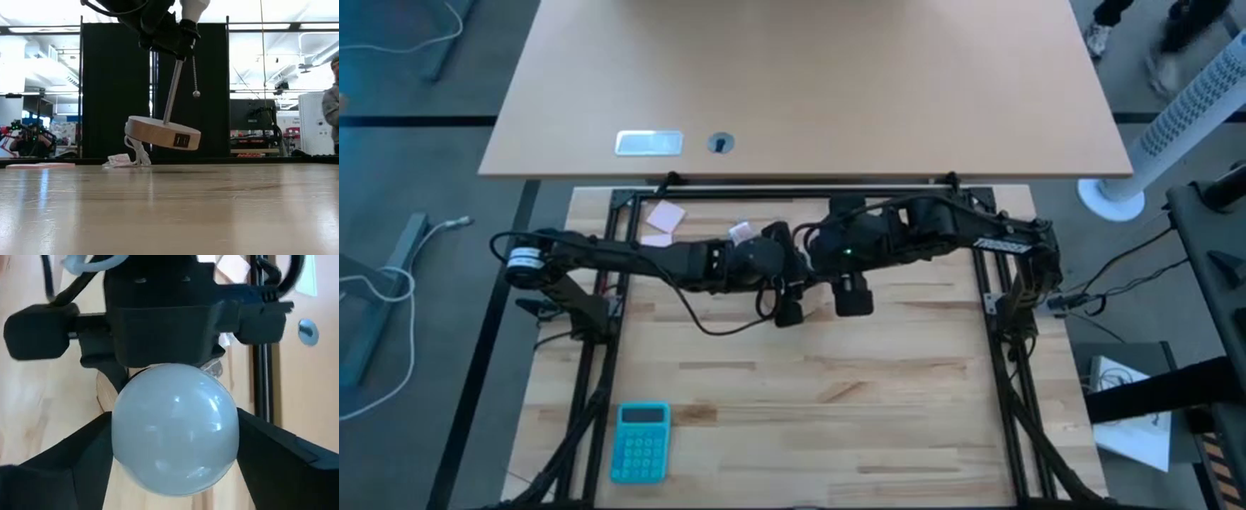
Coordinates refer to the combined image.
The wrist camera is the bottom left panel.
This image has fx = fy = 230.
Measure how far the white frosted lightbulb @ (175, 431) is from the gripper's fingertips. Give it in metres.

0.019 metres

